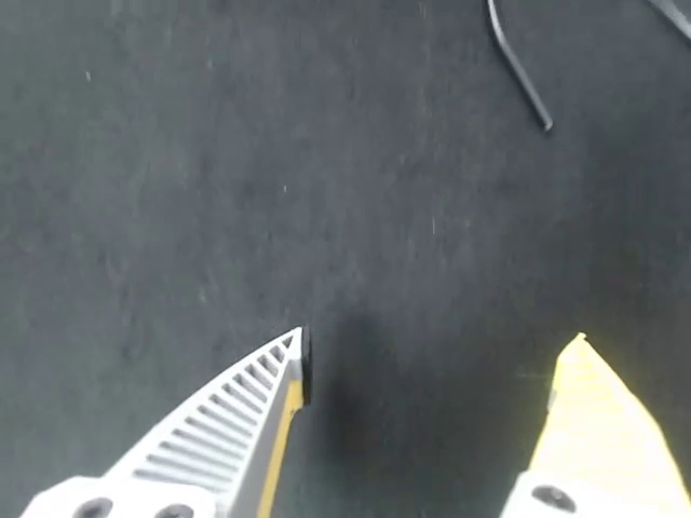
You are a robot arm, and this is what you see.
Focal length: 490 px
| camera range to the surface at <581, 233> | 14.5 centimeters |
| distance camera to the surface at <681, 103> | 15.1 centimeters |
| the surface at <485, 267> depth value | 14.4 centimeters |
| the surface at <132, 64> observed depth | 15.6 centimeters |
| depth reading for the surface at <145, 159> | 15.1 centimeters |
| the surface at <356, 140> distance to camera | 15.1 centimeters |
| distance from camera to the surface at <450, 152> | 15.0 centimeters |
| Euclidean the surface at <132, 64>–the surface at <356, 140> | 7.6 centimeters |
